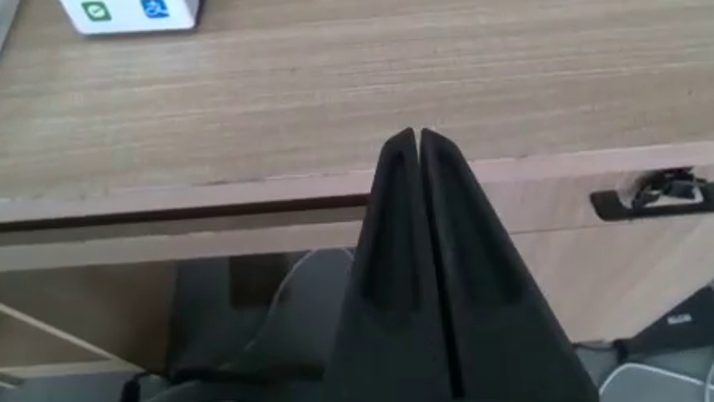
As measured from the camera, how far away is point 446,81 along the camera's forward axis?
0.38 m

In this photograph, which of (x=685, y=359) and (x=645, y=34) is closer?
(x=645, y=34)

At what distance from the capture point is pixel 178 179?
35.1cm

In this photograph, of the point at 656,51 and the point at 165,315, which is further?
the point at 165,315

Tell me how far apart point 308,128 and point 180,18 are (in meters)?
0.14

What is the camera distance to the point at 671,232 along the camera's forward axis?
0.50 m

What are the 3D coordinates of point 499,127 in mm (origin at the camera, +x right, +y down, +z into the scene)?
(98, -51, 361)

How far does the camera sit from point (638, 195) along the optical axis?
41.4cm

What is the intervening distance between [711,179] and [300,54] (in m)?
0.33

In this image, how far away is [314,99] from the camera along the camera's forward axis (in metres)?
0.38

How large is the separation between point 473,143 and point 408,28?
0.12m

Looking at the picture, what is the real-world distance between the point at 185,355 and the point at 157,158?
0.74m

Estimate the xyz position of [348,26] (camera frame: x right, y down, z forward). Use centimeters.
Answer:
(-0.6, -13.7, 40.9)

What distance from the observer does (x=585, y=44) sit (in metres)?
0.39

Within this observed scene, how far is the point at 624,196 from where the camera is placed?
1.381ft

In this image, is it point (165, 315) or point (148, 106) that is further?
point (165, 315)

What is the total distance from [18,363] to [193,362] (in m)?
0.28

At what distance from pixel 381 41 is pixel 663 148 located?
214mm

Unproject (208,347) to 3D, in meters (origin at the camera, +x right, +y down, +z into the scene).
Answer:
(-0.276, 0.271, 1.005)

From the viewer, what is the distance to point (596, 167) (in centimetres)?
36.4

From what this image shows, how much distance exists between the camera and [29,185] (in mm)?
357
